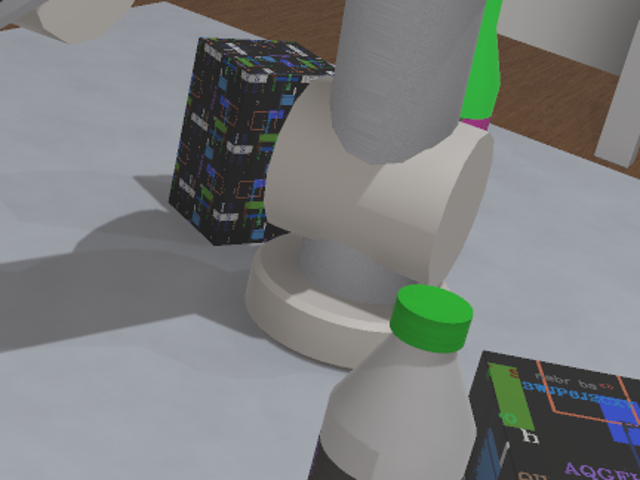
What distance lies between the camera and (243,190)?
33.74 inches

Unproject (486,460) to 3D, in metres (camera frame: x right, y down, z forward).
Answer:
(0.086, 0.113, 0.633)

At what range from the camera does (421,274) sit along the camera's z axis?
0.732 metres

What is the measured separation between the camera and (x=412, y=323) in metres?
0.460

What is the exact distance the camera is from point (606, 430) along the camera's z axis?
2.079 feet

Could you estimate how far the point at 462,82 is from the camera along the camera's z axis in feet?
2.309

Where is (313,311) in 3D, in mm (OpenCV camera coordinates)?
(-4, 43, 737)

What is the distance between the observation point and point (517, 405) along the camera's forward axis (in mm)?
637

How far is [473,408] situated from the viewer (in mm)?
682

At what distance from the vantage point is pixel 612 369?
82.8 centimetres
